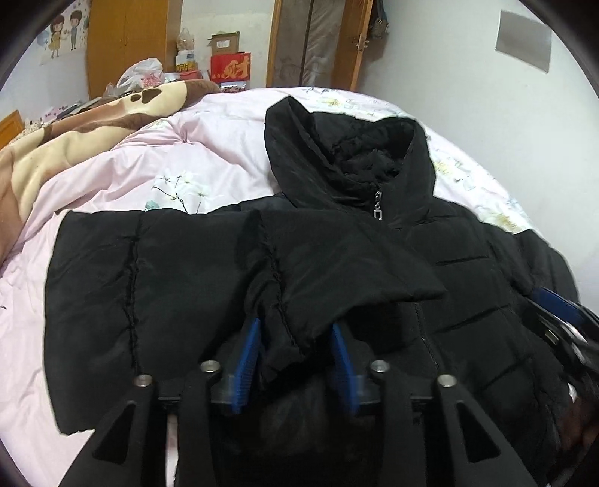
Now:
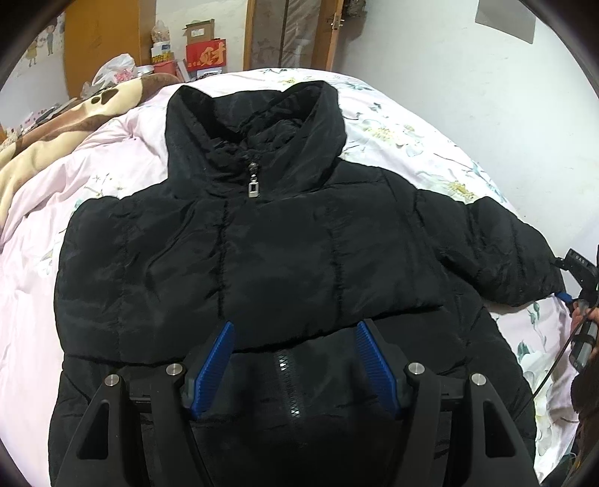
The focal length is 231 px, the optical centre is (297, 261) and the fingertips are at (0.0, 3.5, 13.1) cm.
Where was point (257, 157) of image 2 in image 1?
[379, 186]
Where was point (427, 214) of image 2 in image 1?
[495, 244]
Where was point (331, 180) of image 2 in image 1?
[429, 213]
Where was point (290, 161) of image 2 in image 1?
[402, 193]
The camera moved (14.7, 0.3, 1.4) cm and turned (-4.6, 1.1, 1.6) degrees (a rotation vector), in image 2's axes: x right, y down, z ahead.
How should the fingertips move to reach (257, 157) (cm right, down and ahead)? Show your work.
Match in image 1: (379, 186)
Lens distortion: too large to triangulate
Depth ≈ 25.8 cm
Right of the camera ≈ -4.8 cm
Down from the camera ≈ -12.8 cm
Offset = (right, down, depth) − fingertips = (-4.8, -12.8, 25.8) − (0.0, 3.5, 13.1) = (-4.8, -16.3, 12.7) cm
Is that point where the fingertips would close? no
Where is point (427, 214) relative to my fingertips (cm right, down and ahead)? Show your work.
Match in image 1: (495, 244)
Lens distortion: too large to triangulate
Depth ≈ 25.8 cm
Right of the camera ≈ 16.8 cm
Down from the camera ≈ -6.1 cm
Offset = (right, down, depth) − fingertips = (16.8, -6.1, 25.8) − (0.0, 3.5, 13.1) = (16.8, -9.6, 12.7) cm
Is that point where the fingertips would close? no
